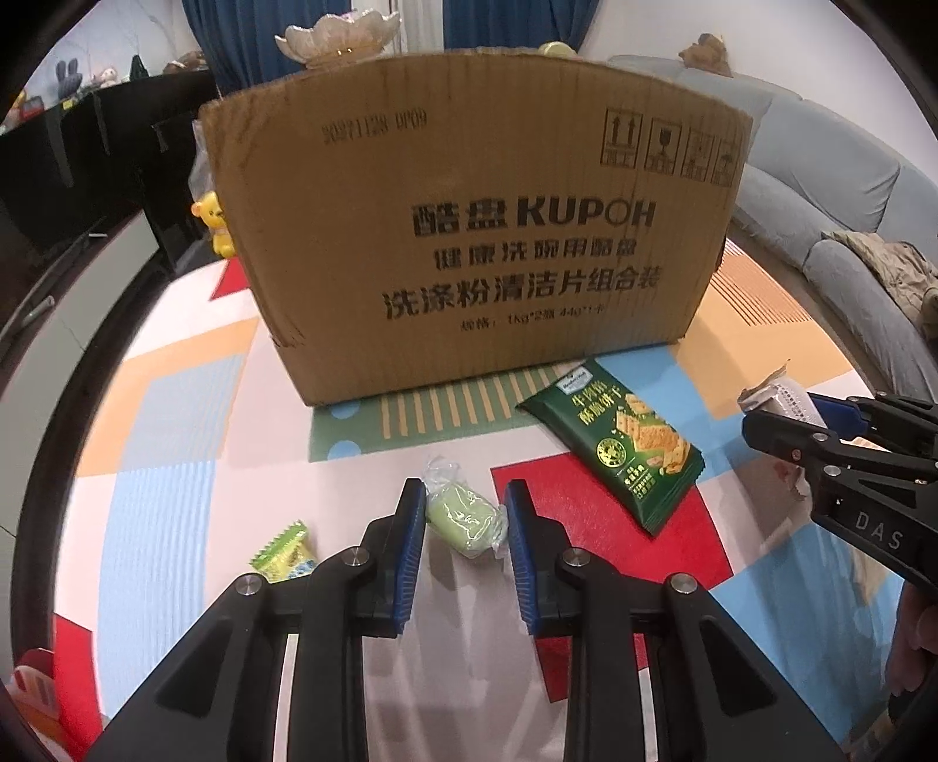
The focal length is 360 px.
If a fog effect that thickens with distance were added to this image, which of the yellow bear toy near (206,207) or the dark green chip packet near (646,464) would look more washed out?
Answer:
the yellow bear toy
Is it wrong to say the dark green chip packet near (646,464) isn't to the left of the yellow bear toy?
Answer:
no
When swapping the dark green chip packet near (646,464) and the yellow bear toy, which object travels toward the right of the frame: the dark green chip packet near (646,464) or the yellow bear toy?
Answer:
the yellow bear toy
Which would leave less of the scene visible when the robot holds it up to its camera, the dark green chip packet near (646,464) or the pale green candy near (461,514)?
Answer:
the dark green chip packet
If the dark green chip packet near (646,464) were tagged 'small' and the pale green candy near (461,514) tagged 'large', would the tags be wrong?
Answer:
yes
